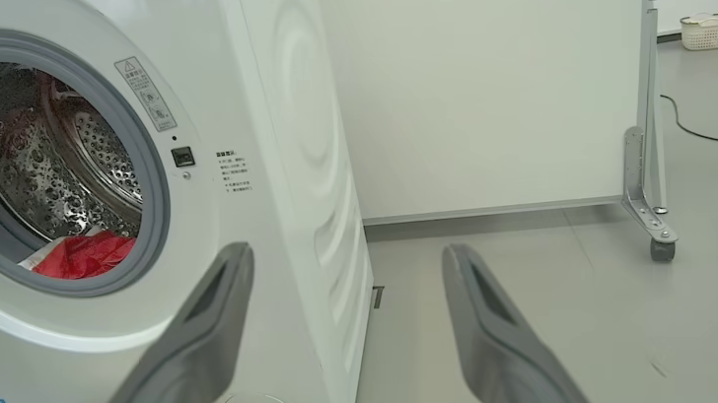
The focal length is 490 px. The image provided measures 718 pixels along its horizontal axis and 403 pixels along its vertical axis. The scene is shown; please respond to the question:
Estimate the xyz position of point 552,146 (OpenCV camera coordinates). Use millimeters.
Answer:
(414, -118, 1102)

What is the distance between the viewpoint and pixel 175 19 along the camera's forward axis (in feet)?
1.508

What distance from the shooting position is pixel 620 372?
30.10 inches

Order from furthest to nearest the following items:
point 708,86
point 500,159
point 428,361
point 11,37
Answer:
point 708,86
point 500,159
point 428,361
point 11,37

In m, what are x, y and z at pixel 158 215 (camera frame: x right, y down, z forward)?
(-0.237, 0.015, 0.560)

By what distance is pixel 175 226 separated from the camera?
22.25 inches

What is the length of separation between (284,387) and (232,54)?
0.423m

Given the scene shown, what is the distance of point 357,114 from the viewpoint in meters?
1.096

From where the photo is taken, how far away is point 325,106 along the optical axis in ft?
2.644

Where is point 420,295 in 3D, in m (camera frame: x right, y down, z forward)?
(0.128, 0.200, 1.042)

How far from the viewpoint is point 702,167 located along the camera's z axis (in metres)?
1.387

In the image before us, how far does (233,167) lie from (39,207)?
379 mm

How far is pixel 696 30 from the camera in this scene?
2.636 metres

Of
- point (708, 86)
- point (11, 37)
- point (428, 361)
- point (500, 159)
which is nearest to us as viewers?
point (11, 37)

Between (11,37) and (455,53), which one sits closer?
(11,37)

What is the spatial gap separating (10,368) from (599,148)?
117.2cm

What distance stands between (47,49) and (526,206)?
38.88 inches

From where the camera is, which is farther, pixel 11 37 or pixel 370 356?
pixel 370 356

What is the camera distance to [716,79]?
2.093m

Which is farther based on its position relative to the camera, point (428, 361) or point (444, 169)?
point (444, 169)

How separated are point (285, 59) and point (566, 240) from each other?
32.59 inches

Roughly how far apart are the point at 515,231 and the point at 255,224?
2.837 ft

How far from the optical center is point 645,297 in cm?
92.7
